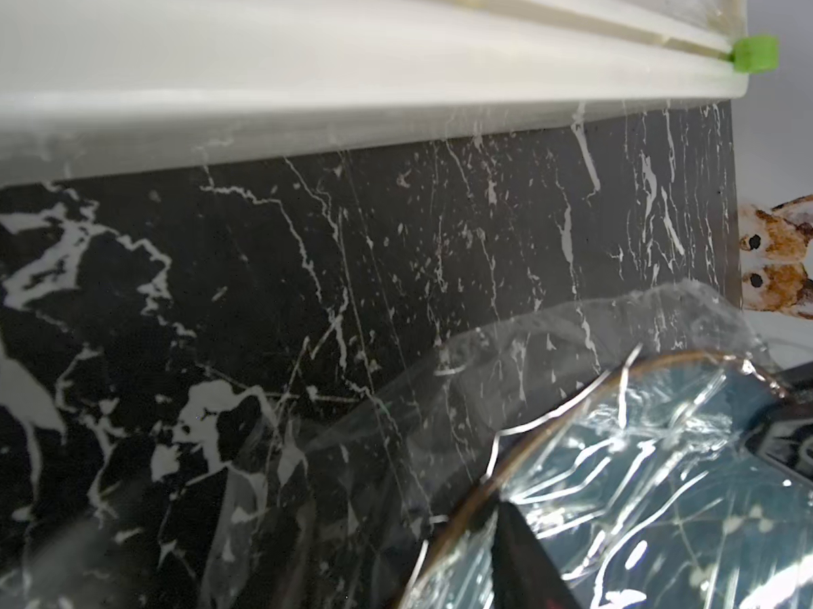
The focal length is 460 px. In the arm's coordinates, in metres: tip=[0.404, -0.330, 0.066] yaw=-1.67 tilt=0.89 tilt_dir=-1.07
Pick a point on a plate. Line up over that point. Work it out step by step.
Plate: at (689, 540)
Where the gripper would land: (289, 460)
Gap right in the picture ~ 0.106 m
Gap up in the picture ~ -0.036 m
Picture right, in the arm's axes = (cos(yaw), sin(yaw)) = (cos(-1.67), sin(-1.67)) = (-0.099, -0.995)
Picture up, in the arm's axes = (-sin(yaw), cos(yaw)) = (0.995, -0.099)
Move = gap right * picture right + gap up * picture up = 0.106 * (-0.099, -0.995) + (-0.036) * (0.995, -0.099) = (-0.046, -0.102) m
Target = tip + move = (0.404, -0.330) + (-0.046, -0.102) = (0.358, -0.432) m
Distance to move = sqrt((-0.046)**2 + (-0.102)**2) = 0.112 m
Lined up to begin with (within 0.02 m)? 0.112 >= 0.02, so no
